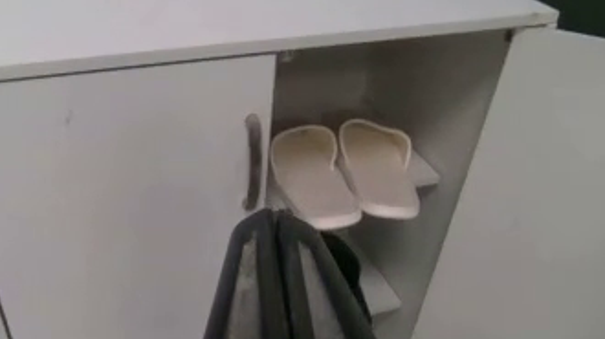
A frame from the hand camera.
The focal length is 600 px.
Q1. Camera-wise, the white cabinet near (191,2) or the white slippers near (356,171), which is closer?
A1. The white cabinet.

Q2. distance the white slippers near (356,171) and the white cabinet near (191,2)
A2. Approximately 24.0 cm.

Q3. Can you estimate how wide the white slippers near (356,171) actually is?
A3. Approximately 13.4 cm.

